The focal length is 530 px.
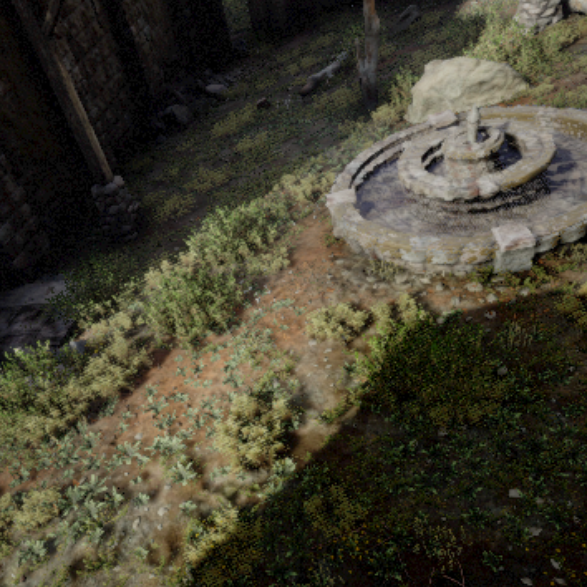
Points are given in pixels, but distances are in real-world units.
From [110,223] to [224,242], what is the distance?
130 inches

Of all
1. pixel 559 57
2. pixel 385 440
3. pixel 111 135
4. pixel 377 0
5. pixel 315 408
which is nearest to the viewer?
pixel 385 440

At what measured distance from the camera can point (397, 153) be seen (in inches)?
405

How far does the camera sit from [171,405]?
6944mm

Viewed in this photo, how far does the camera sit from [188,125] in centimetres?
1740

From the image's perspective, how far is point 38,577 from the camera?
520 cm

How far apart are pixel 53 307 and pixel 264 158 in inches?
241

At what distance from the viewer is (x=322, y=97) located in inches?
620

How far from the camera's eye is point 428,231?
27.1 ft

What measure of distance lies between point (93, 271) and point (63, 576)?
620 cm

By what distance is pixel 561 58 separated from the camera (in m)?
12.9

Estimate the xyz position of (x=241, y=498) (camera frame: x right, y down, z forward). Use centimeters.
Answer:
(-58, 228, 561)

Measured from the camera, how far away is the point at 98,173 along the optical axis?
10.9 meters

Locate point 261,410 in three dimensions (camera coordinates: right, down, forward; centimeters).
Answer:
(-41, 146, 644)

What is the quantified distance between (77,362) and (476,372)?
231 inches

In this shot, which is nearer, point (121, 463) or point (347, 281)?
point (121, 463)

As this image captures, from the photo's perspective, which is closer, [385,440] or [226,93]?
[385,440]

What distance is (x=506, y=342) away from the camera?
6.70m

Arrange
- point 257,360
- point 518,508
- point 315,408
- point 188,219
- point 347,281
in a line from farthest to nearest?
point 188,219 > point 347,281 > point 257,360 > point 315,408 > point 518,508

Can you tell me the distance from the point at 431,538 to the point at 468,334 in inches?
93.0

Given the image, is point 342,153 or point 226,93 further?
point 226,93

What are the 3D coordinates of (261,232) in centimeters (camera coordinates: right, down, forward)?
(-63, -99, 964)

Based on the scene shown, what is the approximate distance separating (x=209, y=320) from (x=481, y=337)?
149 inches
